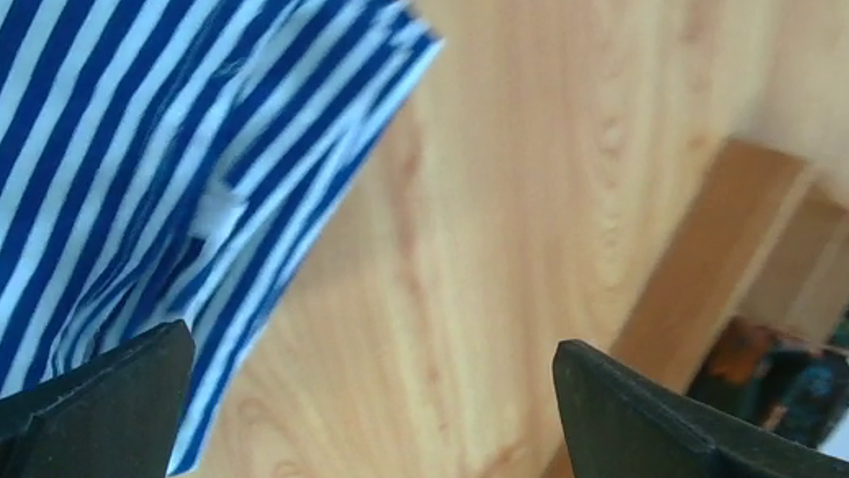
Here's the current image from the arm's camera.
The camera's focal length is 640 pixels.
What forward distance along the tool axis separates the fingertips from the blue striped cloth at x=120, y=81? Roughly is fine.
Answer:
approximately 6 centimetres
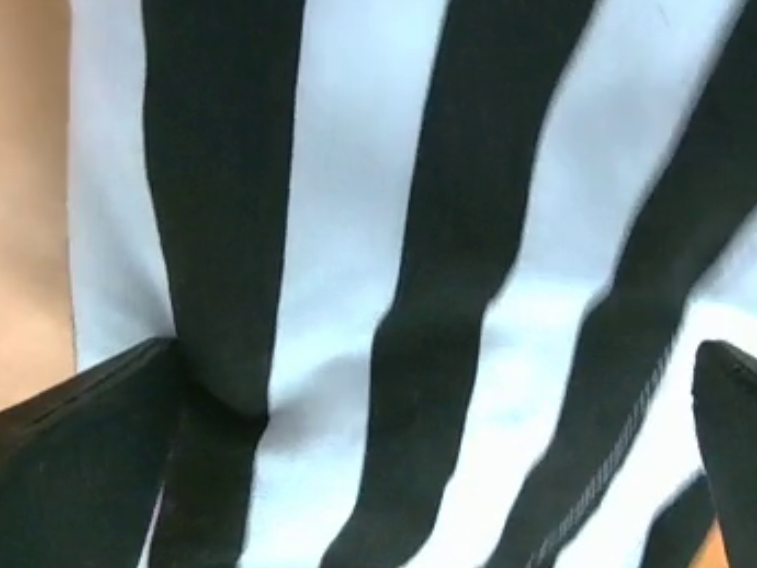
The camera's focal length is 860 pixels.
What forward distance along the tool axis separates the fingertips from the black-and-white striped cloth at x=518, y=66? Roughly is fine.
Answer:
approximately 2 centimetres
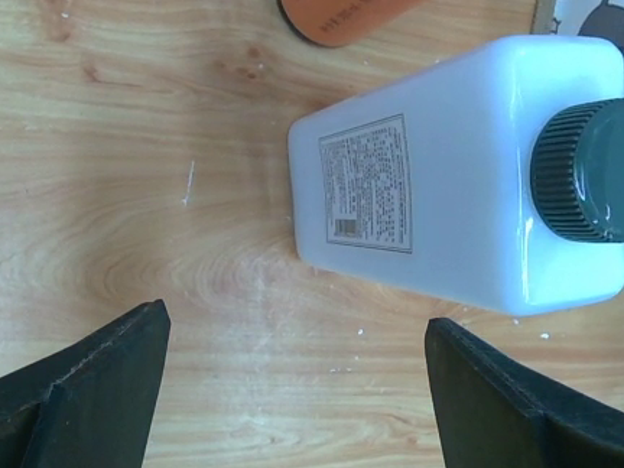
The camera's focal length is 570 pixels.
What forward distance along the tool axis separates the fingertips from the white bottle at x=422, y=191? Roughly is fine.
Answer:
approximately 5 centimetres
